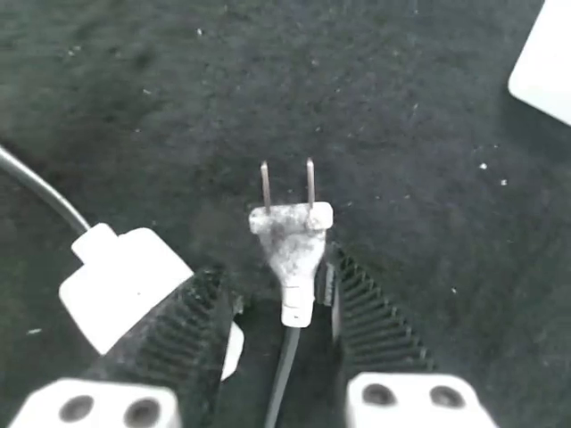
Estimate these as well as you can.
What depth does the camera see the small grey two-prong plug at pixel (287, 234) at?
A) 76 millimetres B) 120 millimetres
B
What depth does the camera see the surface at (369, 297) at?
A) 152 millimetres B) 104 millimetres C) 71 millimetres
B
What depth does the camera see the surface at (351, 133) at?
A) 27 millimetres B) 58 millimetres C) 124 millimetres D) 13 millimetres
C
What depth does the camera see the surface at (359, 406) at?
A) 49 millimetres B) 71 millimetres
B
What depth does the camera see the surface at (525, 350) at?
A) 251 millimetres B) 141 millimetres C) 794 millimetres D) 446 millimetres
B
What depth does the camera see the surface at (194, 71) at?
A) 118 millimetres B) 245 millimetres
A
